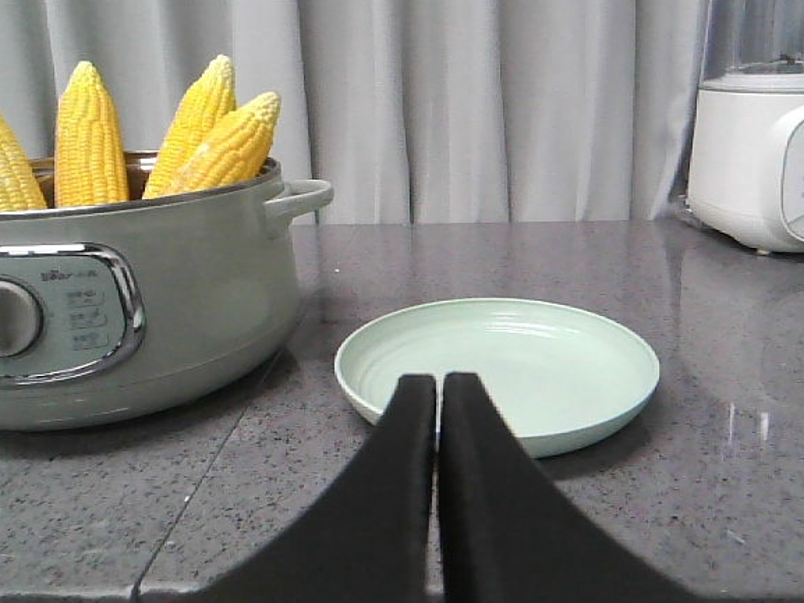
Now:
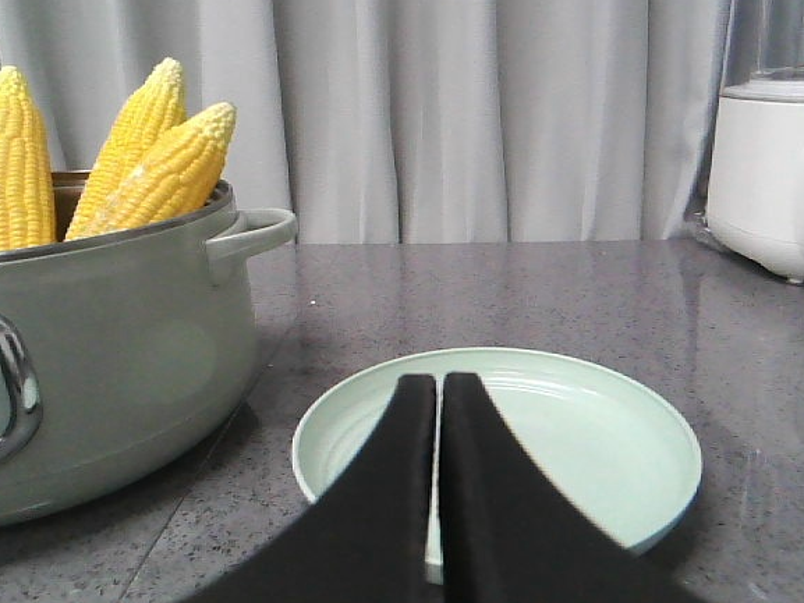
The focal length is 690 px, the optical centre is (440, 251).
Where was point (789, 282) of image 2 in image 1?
[758, 253]
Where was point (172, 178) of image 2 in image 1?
[232, 154]
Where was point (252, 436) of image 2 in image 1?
[297, 366]
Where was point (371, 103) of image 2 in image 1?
[386, 95]
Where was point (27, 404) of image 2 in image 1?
[135, 324]
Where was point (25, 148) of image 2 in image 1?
[104, 130]
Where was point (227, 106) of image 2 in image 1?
[274, 95]
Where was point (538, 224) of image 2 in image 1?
[537, 206]
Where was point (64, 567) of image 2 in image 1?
[160, 452]
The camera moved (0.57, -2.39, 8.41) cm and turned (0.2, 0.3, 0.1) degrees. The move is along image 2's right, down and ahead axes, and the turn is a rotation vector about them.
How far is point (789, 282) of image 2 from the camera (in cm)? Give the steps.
In image 1: (758, 253)
Lens distortion: small
Without the rotation = (758, 253) rotated by (-0.2, -0.3, -0.1) degrees = (754, 255)
Parallax in x = 754 - 789 = -35 px
Pixels from centre = 754 - 440 = 314 px
Depth = (focal length · move right - pixels from centre · move ahead) / parallax = (690 · 0.57 - 314 · 8.41) / (-35) = (393.3 - 2640.74) / (-35) = -2247.44 / (-35) = 64.2 cm
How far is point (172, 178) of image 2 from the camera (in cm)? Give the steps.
In image 1: (232, 154)
Lens distortion: small
Without the rotation = (232, 154) rotated by (-0.2, -0.3, -0.1) degrees = (228, 157)
Parallax in x = 228 - 172 = 56 px
Pixels from centre = 228 - 440 = -212 px
Depth = (focal length · move right - pixels from centre · move ahead) / parallax = (690 · 0.57 - (-212) · 8.41) / 56 = (393.3 - (-1782.92)) / 56 = 2176.22 / 56 = 38.9 cm
